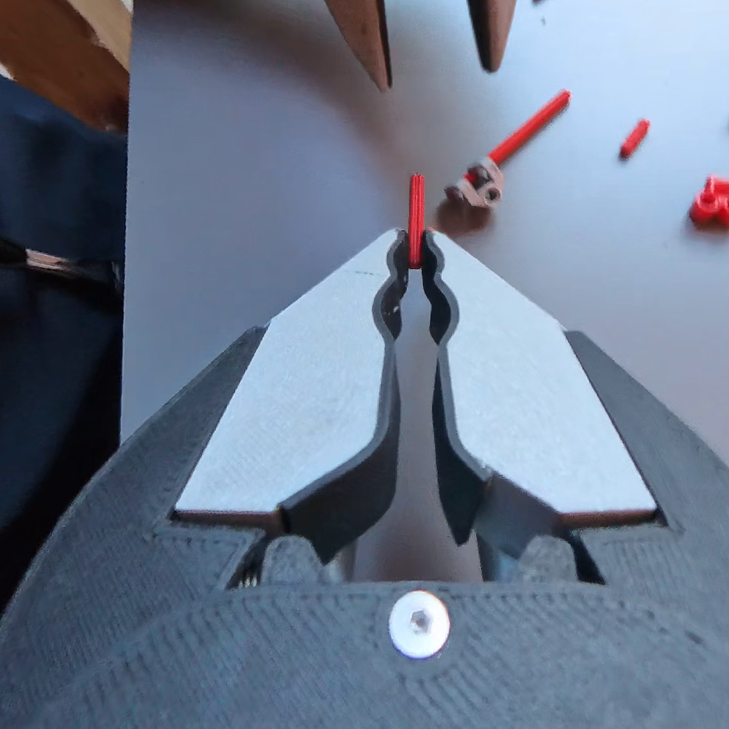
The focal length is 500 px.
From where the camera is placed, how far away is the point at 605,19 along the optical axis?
0.577 ft

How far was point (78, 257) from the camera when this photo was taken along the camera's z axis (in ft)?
0.731

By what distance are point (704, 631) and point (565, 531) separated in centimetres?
1.7

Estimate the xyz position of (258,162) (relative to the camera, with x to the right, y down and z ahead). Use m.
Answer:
(-0.044, -0.087, 0.205)

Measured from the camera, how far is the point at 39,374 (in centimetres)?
21.0

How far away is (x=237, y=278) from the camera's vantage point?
0.634 feet

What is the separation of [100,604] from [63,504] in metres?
0.182

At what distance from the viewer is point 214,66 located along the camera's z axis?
0.743 ft

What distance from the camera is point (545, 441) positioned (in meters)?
0.075

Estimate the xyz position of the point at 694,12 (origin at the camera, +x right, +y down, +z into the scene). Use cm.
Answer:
(13.3, -14.2, 16.6)

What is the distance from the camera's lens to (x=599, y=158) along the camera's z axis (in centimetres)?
16.4

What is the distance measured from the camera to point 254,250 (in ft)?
0.639

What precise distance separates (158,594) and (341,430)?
1.14 inches

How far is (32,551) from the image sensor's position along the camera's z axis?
21.8cm

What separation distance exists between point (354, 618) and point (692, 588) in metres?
0.038

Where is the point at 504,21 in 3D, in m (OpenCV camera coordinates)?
(0.039, -0.096, 0.121)
